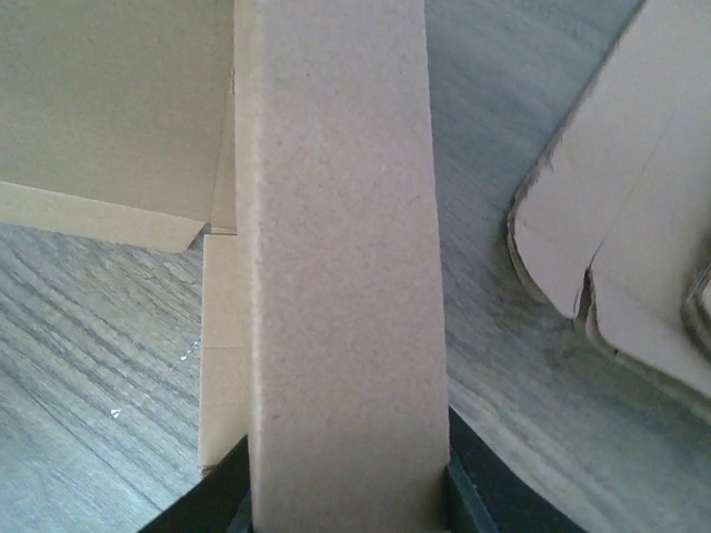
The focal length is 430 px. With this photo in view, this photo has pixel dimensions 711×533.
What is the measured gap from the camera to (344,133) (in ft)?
0.22

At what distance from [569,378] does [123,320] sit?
0.890ft

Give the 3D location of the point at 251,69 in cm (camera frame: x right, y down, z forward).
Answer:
(-1.5, -2.9, 6.4)

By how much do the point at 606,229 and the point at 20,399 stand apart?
369 millimetres

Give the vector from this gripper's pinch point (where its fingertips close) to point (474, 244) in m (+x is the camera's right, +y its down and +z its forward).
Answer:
(0.077, -0.048, 0.186)

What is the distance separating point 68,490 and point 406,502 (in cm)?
25.1

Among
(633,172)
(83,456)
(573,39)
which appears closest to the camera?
(83,456)

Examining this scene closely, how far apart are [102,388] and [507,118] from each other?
0.31m

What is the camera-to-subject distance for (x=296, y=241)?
2.46 inches

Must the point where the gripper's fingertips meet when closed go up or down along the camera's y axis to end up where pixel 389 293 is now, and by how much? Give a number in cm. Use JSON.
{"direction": "up", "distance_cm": 3.0}

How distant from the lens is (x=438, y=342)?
66mm

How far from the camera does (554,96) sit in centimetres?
31.4

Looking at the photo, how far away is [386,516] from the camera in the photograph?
0.06 meters

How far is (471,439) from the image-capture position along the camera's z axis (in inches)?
2.83

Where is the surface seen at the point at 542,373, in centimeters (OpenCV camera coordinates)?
(11.6, 6.6, 26.3)

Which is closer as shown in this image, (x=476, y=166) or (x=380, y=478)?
(x=380, y=478)

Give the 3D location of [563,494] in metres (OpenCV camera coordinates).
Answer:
(0.121, 0.131, 0.247)

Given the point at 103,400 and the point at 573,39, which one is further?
the point at 573,39

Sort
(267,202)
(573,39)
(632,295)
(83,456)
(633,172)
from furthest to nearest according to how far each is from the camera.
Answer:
(573,39)
(633,172)
(632,295)
(83,456)
(267,202)

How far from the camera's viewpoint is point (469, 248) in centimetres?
28.1

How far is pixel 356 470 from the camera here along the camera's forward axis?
2.39 inches

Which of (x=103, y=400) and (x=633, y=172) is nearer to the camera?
(x=103, y=400)

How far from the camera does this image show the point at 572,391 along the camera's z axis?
262 mm

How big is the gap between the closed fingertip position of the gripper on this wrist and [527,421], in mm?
198

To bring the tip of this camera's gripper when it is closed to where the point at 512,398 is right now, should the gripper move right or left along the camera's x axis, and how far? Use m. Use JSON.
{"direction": "right", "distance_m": 0.094}

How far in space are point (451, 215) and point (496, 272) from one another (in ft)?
0.15

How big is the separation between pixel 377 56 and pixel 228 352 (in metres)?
0.20
